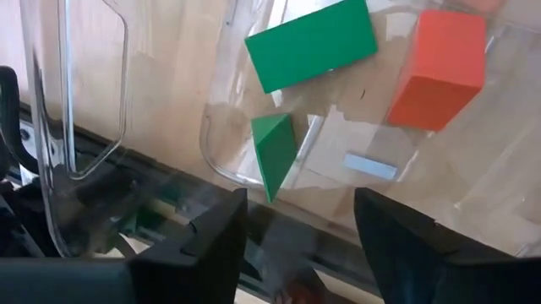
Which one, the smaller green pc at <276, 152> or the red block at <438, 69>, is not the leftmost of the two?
the red block
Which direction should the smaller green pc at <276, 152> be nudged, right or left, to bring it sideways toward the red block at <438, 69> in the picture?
right
